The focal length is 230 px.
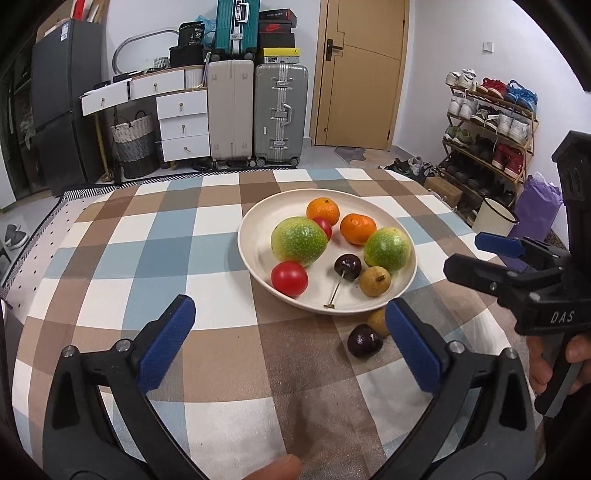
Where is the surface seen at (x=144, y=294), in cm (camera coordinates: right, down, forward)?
(-14.4, 6.3, 18.7)

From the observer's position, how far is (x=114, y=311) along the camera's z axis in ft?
0.536

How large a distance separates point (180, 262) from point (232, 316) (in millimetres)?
91

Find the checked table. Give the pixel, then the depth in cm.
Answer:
(222,259), 23.7 cm

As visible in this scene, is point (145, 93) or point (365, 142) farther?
point (365, 142)

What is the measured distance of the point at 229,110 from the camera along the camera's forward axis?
4.201 ft

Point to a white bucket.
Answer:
(495,216)

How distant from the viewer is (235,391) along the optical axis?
13.1 cm

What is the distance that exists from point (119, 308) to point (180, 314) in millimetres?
148

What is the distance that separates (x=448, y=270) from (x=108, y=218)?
0.426 meters

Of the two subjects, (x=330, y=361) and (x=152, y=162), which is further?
(x=152, y=162)

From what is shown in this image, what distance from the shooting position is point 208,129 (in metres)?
1.328

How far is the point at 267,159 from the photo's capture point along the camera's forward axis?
5.034 feet

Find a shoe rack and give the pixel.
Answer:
(489, 127)

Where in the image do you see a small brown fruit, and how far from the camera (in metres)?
(375, 281), 0.190 metres

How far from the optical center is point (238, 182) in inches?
14.79

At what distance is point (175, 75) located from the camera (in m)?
1.035

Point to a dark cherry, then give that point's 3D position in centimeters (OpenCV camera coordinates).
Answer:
[365, 340], at (5.7, 8.2, 14.9)

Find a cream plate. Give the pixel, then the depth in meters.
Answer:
(259, 218), 0.269 meters

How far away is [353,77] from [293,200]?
6.680ft

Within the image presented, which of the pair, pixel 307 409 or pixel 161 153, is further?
pixel 161 153

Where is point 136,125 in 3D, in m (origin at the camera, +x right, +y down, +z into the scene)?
(-1.028, -0.707, 1.148)

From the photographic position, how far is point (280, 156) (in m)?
1.526
